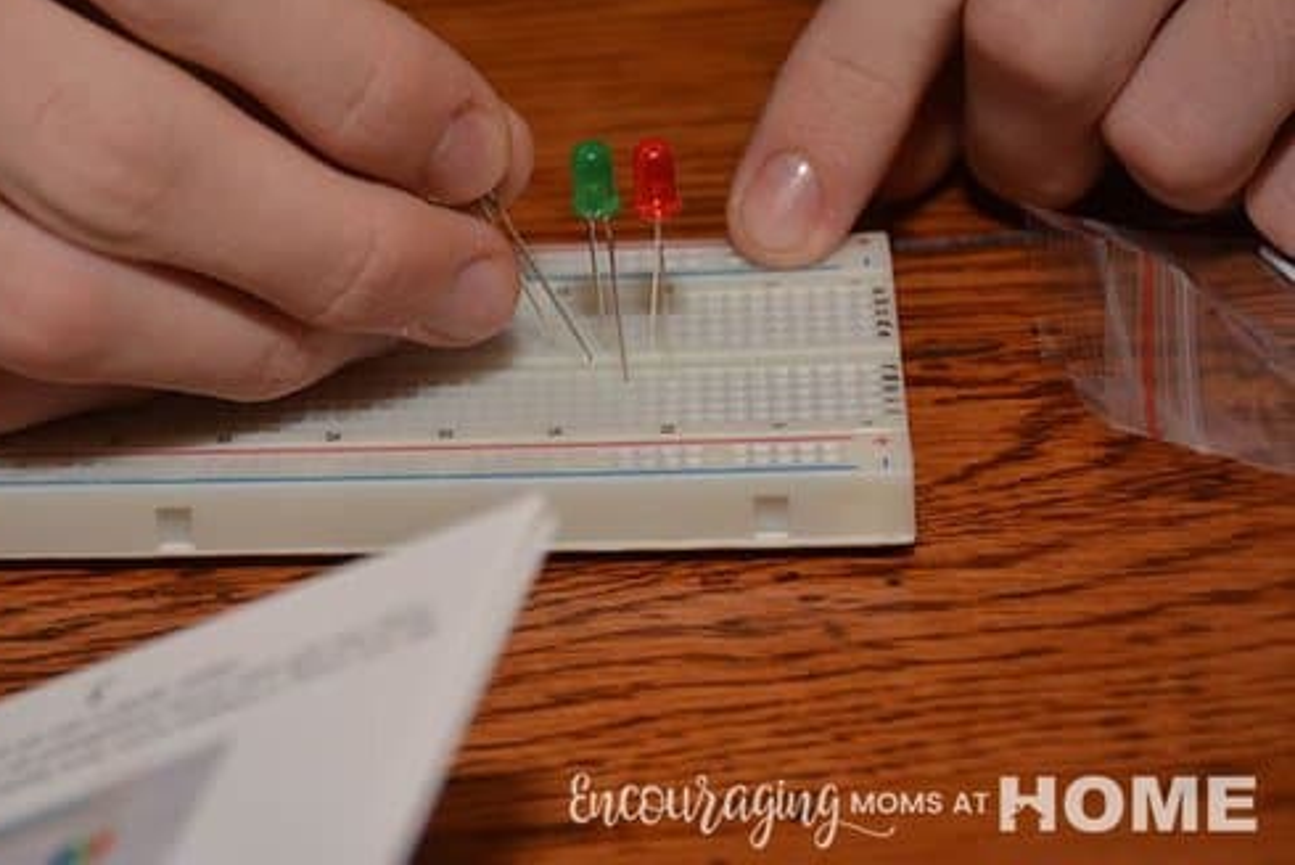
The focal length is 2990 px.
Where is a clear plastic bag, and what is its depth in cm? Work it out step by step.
Pixel: (1177, 334)
Edges: (1032, 215), (1293, 419)
Size in the image = √((1293 - 1032)² + (419 - 215)²) = 331 px
Real size ≈ 4.1 cm
Depth = focal length · real size / size in the image = 2990 · 4.1 / 331 = 37.0 cm
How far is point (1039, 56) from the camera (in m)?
0.363
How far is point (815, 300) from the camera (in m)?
0.378
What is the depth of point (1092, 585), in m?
0.340
